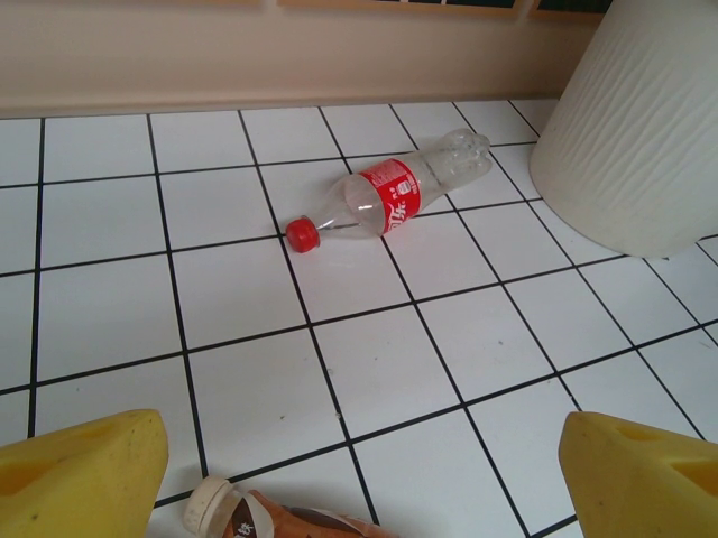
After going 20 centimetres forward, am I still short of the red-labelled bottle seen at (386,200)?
yes
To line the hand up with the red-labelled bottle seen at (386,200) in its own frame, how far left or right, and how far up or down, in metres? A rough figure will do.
0.02 metres to the right, then 0.05 metres down
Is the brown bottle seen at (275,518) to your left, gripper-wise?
yes
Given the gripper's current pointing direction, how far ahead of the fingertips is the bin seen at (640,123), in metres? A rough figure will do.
around 0.36 metres
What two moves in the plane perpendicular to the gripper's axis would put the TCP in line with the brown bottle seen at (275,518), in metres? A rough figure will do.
0.05 metres to the left, then 0.16 metres down
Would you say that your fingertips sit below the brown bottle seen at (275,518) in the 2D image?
no
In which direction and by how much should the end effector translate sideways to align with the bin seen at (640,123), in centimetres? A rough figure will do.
26 centimetres to the right
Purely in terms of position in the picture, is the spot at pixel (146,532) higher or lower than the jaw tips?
lower
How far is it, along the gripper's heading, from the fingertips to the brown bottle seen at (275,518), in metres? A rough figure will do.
around 0.09 metres
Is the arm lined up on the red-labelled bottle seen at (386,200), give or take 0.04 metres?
no
